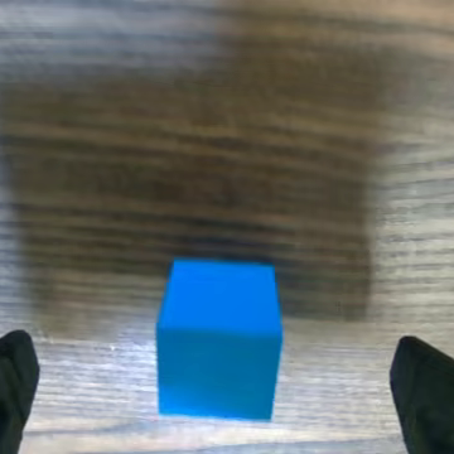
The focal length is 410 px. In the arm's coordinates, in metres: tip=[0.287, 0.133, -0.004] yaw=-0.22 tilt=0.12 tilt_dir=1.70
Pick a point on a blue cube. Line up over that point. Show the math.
Blue cube: at (220, 337)
Where the gripper would land: (213, 358)
Offset right in the picture: about 0.002 m
Offset up in the picture: about 0.014 m
Picture right, in the arm's axes = (cos(yaw), sin(yaw)) = (cos(-0.22), sin(-0.22)) = (0.976, -0.218)
Picture up, in the arm's axes = (-sin(yaw), cos(yaw)) = (0.218, 0.976)
Move = offset right * picture right + offset up * picture up = 0.002 * (0.976, -0.218) + 0.014 * (0.218, 0.976) = (0.005, 0.013) m
Target = tip + move = (0.287, 0.133) + (0.005, 0.013) = (0.292, 0.146) m
Distance to move = sqrt(0.005^2 + 0.013^2) = 0.014 m
Lined up to begin with (within 0.02 m)? 0.014 < 0.02, so yes
